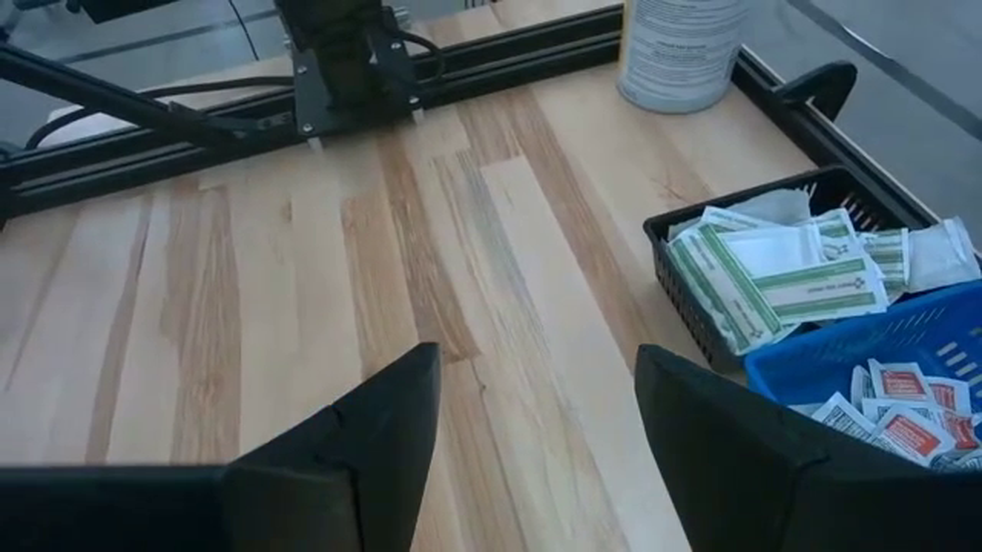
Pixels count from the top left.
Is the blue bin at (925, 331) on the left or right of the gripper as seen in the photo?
right
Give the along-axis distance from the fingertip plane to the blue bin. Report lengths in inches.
6.8 inches
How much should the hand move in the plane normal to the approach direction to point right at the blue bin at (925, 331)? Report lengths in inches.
right by 10.0 inches / down by 3.1 inches
